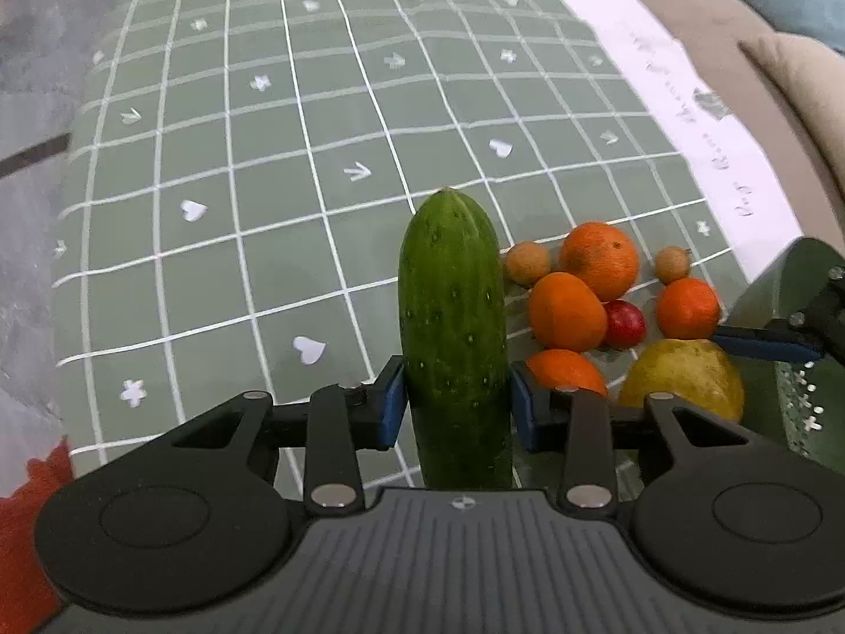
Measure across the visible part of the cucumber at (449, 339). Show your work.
True size ≈ 3.0 cm
Edge pixels: (402, 342), (505, 336)
Apparent size = √((505 − 402)² + (342 − 336)²) = 103 px
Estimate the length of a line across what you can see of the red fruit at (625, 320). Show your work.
True size ≈ 2.8 cm
Edge pixels: (625, 300), (626, 349)
Apparent size = √((626 − 625)² + (349 − 300)²) = 49 px
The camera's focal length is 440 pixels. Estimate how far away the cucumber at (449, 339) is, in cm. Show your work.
Depth = focal length × true size / apparent size = 440 × 3.0 / 103 = 12.8 cm
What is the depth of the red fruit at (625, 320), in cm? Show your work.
Depth = focal length × true size / apparent size = 440 × 2.8 / 49 = 25.1 cm
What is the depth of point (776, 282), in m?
0.192
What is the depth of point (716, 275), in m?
0.296
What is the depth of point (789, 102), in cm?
48.0
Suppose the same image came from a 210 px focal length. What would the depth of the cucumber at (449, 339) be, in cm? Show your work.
Depth = focal length × true size / apparent size = 210 × 3.0 / 103 = 6.1 cm
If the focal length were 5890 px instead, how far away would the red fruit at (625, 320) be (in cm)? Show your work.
Depth = focal length × true size / apparent size = 5890 × 2.8 / 49 = 336.6 cm
